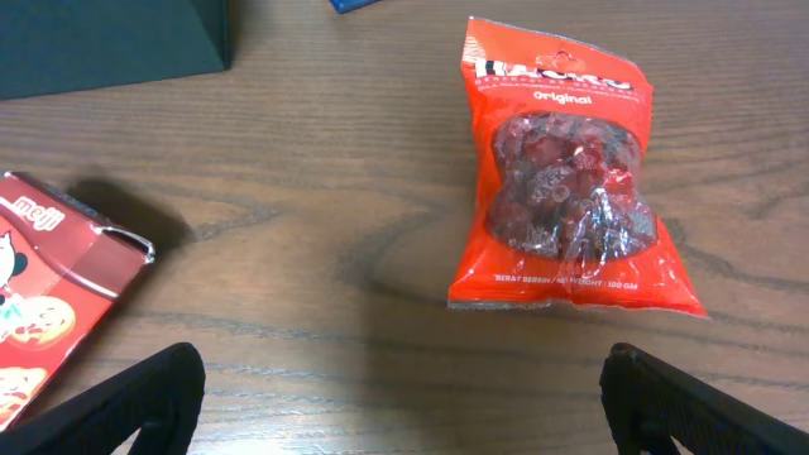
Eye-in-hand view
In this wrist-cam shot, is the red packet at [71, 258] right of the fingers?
no
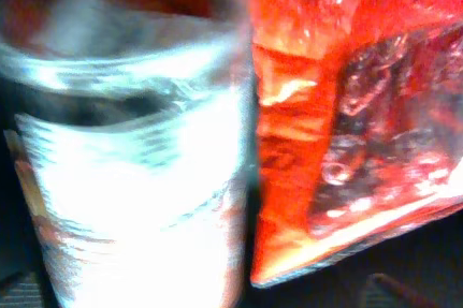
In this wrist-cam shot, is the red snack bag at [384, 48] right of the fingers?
yes
